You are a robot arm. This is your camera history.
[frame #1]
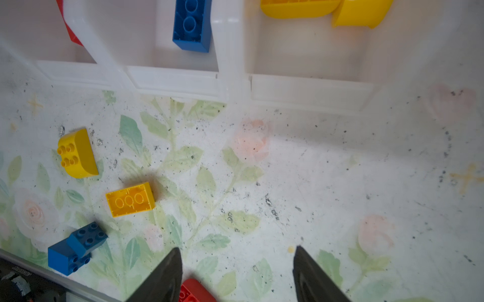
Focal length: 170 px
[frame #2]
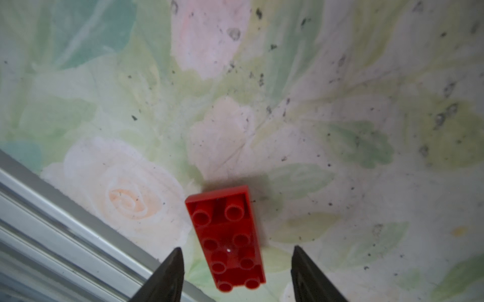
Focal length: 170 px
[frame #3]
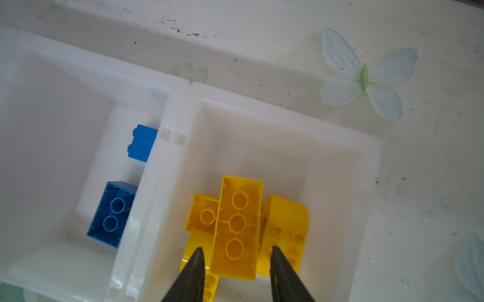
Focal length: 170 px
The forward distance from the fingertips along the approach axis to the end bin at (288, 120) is 1.5 inches.
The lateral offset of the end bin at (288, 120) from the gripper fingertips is 1.3 inches right.
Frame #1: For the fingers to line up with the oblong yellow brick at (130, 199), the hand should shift 5.3 inches left.
